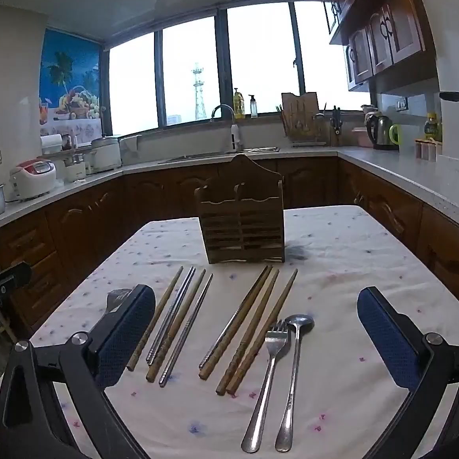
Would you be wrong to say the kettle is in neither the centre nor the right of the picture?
yes

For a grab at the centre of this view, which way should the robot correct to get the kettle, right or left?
right

